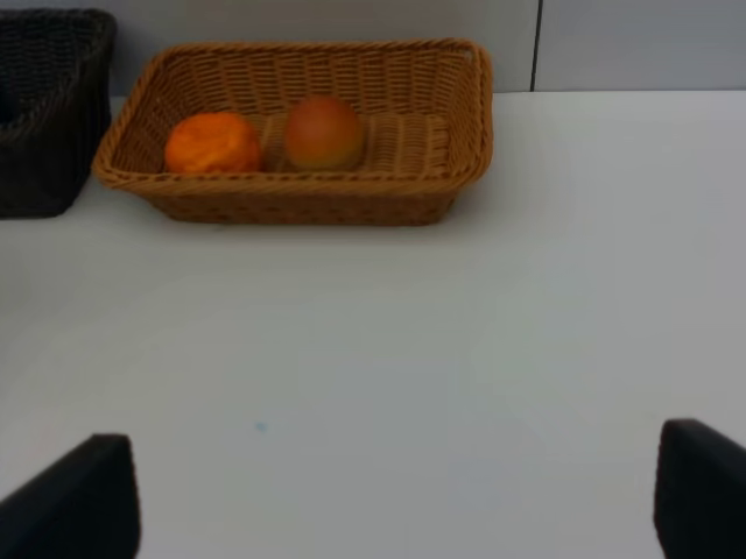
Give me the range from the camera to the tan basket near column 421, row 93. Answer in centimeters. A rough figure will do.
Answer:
63 cm
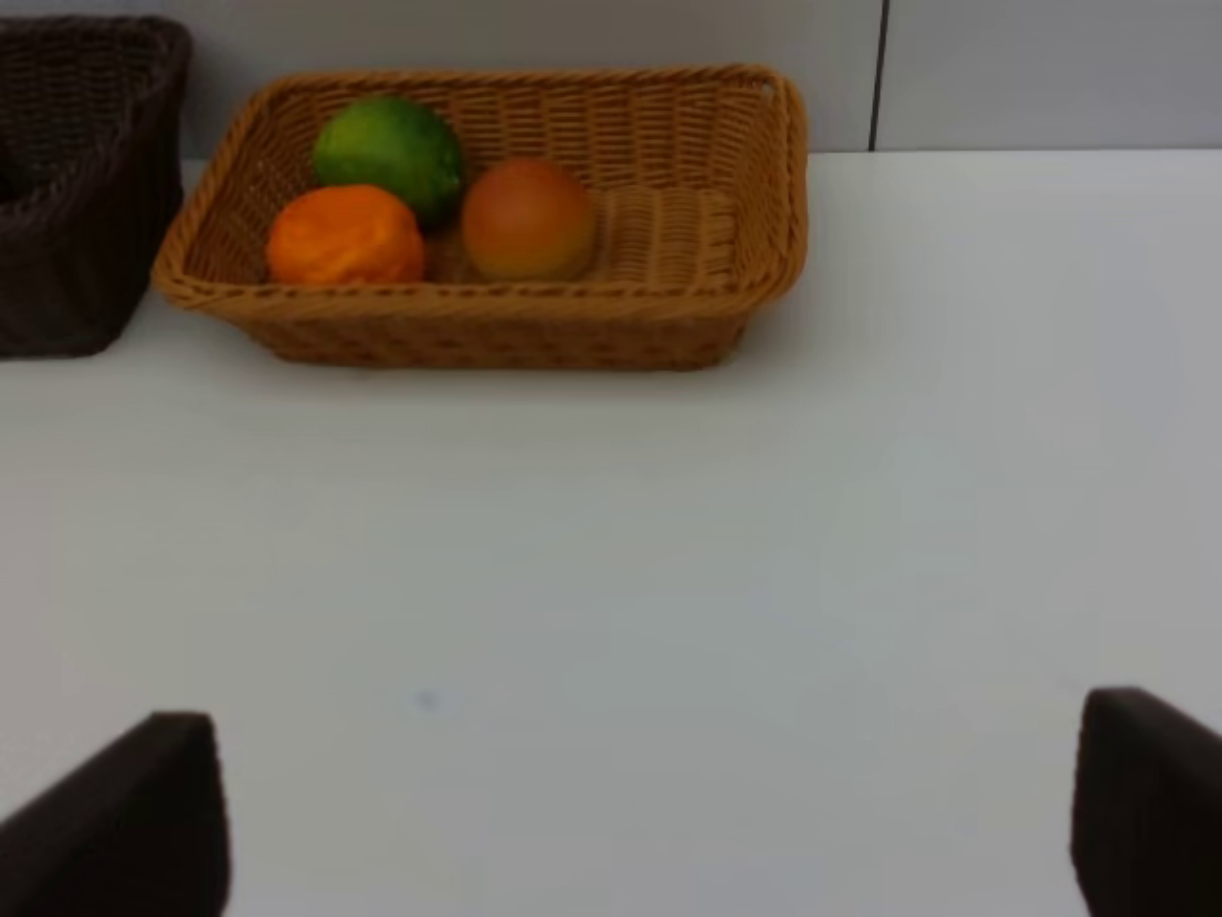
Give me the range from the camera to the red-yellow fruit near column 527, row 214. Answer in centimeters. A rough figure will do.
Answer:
55 cm
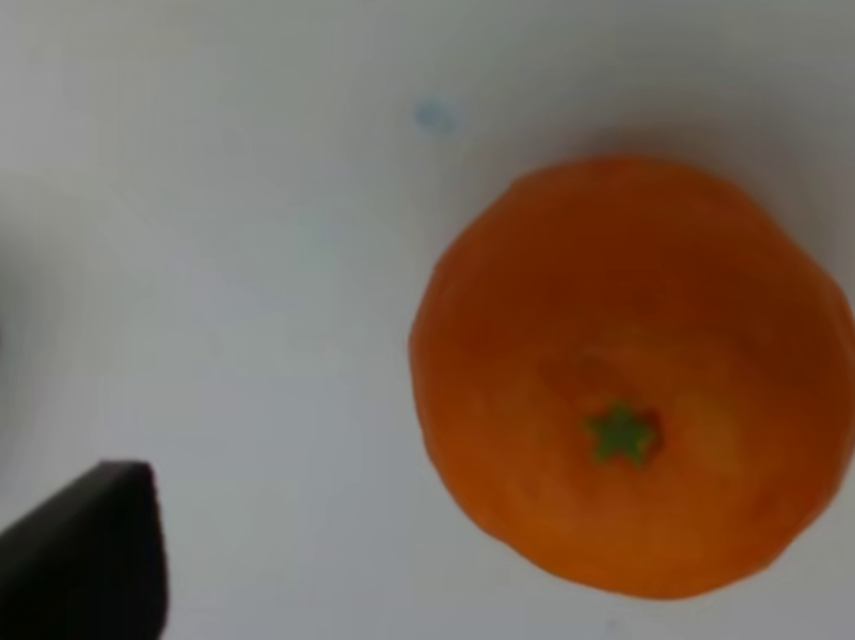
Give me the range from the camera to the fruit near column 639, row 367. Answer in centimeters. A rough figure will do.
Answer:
14 cm
